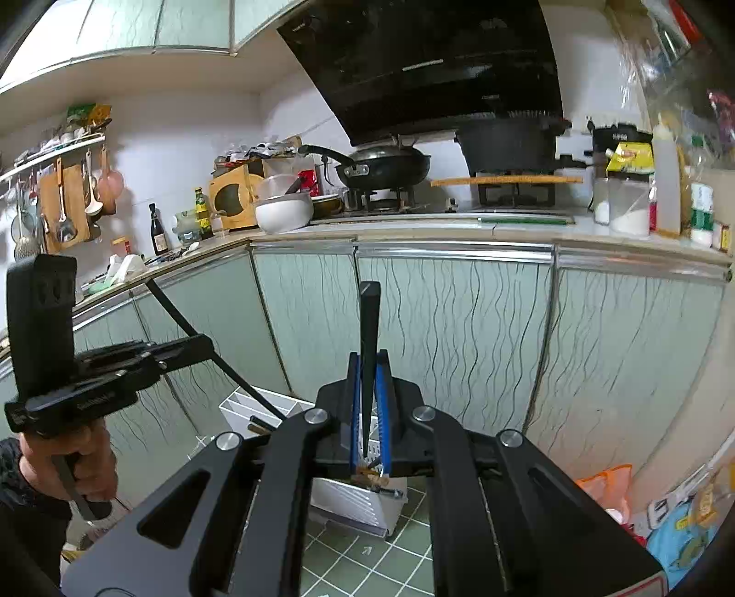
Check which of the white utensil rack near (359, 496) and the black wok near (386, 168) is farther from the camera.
The black wok.
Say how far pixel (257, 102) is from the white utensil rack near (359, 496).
76.0 in.
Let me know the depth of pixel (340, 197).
40.5 in.
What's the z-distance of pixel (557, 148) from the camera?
28.5 in.
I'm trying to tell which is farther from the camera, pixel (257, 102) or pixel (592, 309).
Pixel (257, 102).
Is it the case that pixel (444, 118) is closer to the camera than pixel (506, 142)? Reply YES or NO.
NO.
